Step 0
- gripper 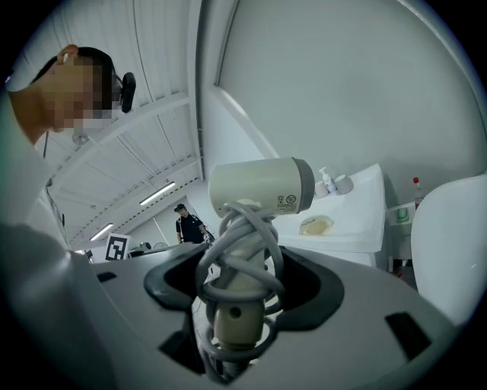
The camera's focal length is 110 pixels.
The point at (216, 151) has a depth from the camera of 2.06 metres.
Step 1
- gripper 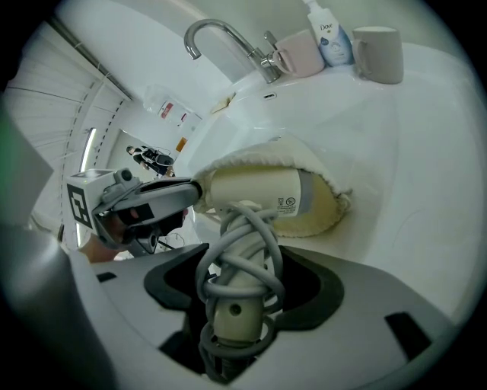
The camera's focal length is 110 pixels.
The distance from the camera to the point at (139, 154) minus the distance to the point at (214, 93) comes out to 1.98 metres.
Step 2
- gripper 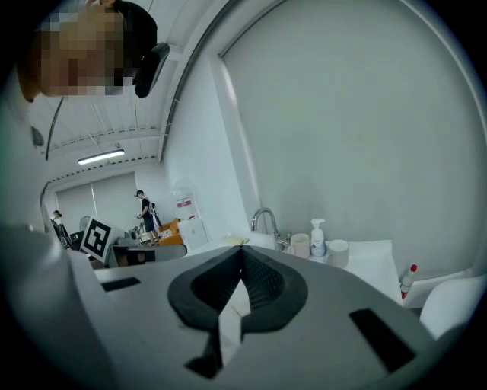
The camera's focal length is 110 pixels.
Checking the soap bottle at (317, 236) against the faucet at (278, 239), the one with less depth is the soap bottle.
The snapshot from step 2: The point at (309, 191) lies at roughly 0.58 metres from the camera.
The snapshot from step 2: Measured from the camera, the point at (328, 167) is 0.49 metres away.
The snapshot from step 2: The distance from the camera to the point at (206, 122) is 0.91 metres.
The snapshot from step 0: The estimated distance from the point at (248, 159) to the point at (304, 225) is 1.03 metres.
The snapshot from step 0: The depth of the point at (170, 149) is 2.26 metres.
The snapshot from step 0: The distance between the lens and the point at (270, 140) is 1.12 metres.
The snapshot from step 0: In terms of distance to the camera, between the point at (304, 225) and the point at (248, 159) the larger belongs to the point at (248, 159).
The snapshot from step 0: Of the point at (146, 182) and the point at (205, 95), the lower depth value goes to the point at (205, 95).
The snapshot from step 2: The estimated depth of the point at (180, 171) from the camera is 1.78 metres.
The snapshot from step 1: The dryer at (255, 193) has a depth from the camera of 0.10 metres.
